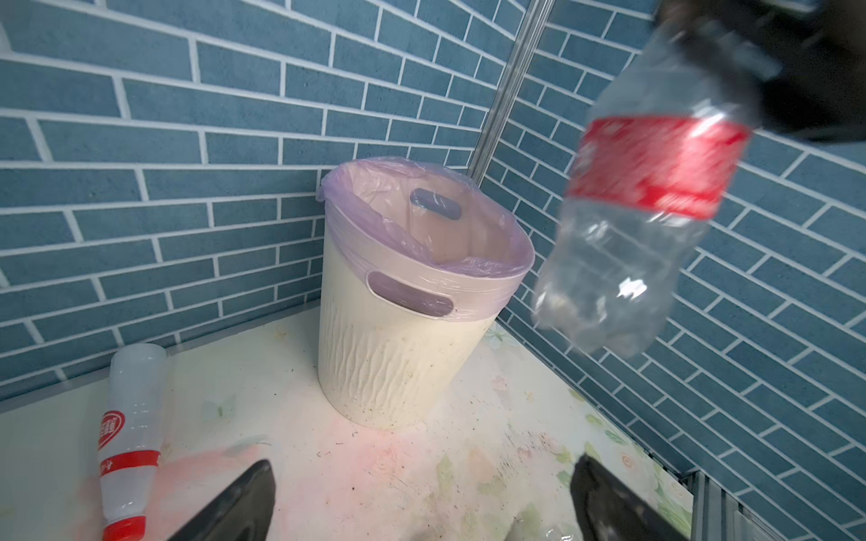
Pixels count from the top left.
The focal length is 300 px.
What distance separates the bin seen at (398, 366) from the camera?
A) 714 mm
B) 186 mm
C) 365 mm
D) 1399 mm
C

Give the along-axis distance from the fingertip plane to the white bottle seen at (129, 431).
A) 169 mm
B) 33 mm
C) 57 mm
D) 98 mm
A

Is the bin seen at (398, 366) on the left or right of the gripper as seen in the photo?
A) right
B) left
B

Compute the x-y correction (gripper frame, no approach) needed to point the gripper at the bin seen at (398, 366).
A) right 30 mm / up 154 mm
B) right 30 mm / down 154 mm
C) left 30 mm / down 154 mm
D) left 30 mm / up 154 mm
C

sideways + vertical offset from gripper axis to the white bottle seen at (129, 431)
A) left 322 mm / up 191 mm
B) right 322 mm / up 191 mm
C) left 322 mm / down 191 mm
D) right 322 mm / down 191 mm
C

